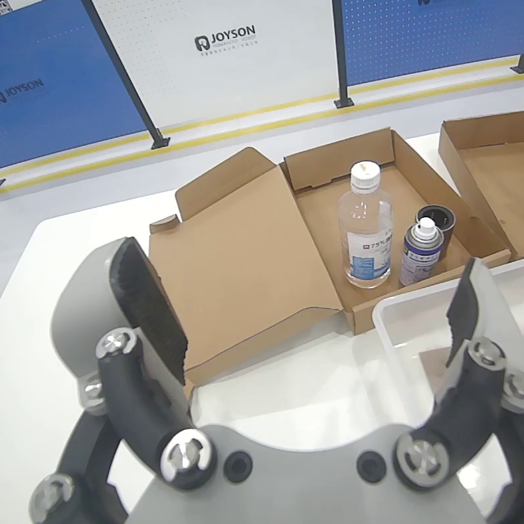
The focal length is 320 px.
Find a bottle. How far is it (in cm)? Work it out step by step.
Pixel: (365, 210)
Edges: (340, 224), (392, 224)
Size in pixels = 392 − 340 = 52 px
True size ≈ 6.0 cm
Depth = focal length × true size / size in pixels = 320 × 6.0 / 52 = 36.9 cm
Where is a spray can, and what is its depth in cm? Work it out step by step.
Pixel: (424, 239)
Edges: (404, 250), (439, 254)
Size in pixels = √((439 − 404)² + (254 − 250)²) = 35 px
True size ≈ 4.1 cm
Depth = focal length × true size / size in pixels = 320 × 4.1 / 35 = 37.5 cm
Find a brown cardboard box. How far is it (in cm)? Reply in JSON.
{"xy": [250, 265], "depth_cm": 45.2}
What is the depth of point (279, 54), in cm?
218.9
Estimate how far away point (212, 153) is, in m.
2.231
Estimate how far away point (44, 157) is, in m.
2.485
